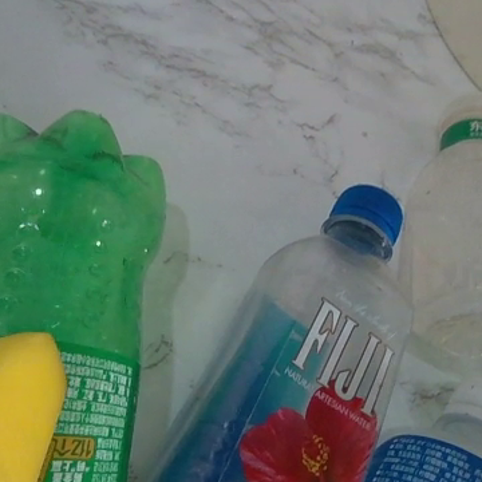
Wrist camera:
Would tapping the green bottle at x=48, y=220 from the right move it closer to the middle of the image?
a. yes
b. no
b
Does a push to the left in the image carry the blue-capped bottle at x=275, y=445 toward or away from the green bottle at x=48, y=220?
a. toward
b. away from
a
